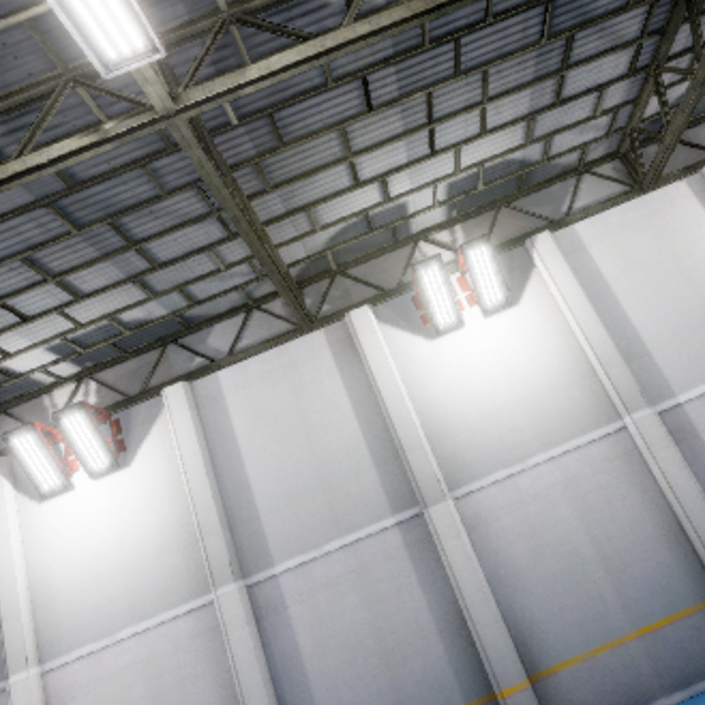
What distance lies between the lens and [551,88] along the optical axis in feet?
36.7

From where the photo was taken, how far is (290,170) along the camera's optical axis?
10663 mm

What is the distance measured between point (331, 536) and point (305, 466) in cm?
134

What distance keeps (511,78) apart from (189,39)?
5502 millimetres

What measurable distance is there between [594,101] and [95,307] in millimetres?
9896

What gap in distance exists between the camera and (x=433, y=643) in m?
12.4

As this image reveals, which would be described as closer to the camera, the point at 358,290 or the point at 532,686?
the point at 532,686

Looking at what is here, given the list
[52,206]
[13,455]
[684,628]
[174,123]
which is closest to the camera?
[174,123]

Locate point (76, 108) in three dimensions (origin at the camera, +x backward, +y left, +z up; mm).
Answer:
(-7882, 3334, 2964)

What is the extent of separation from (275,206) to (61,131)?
13.3 feet

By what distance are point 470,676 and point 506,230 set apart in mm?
8160

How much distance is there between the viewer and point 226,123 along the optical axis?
9072 mm

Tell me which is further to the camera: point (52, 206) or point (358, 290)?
point (358, 290)

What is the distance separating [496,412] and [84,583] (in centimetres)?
827

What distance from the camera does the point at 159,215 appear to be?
1052 cm

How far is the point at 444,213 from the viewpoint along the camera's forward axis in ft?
46.2

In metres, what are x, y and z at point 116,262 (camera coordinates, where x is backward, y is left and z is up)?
(-11.32, 3.94, 1.56)

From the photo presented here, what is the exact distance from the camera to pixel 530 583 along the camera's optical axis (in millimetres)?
12412

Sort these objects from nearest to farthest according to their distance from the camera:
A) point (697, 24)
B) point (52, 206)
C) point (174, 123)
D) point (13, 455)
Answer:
point (174, 123)
point (52, 206)
point (697, 24)
point (13, 455)

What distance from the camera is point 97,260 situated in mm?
10951

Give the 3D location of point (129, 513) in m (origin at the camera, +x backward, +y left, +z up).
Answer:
(-13.71, 4.26, -2.94)

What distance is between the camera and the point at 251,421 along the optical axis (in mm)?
13847
